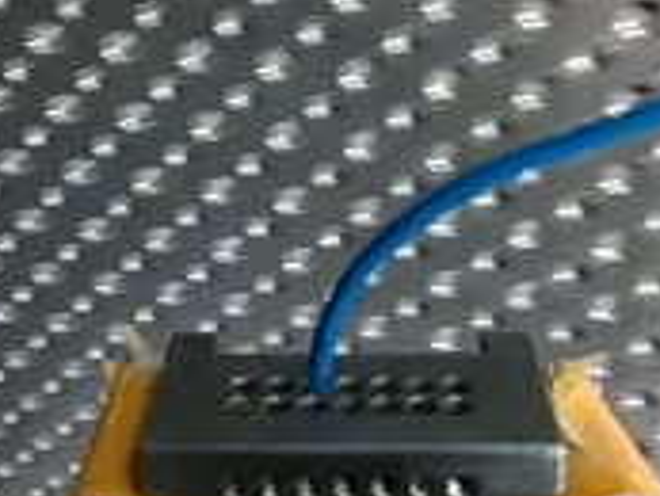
Distance of the point at (249, 478) from the lens?
[a] 11 centimeters
[b] 6 centimeters
[a] 11 centimeters

Which is closer to the camera if you compare the point at (9, 97) and the point at (410, 478)?
[a] the point at (9, 97)
[b] the point at (410, 478)
[b] the point at (410, 478)

Report the depth value at the point at (547, 40).
[a] 24 centimeters
[b] 14 centimeters
[a] 24 centimeters

How far into the scene is the point at (13, 188), counting from the camera?
[a] 32 centimeters
[b] 17 centimeters
[a] 32 centimeters

Measure how far the point at (482, 219) and the point at (410, 478) are from each other.
[a] 8 centimeters
[b] 4 centimeters
[c] 17 centimeters
[d] 2 centimeters
[c] 17 centimeters

the depth at the point at (482, 219)?
[a] 14 centimeters
[b] 28 centimeters
[c] 20 centimeters
[d] 40 centimeters
[b] 28 centimeters

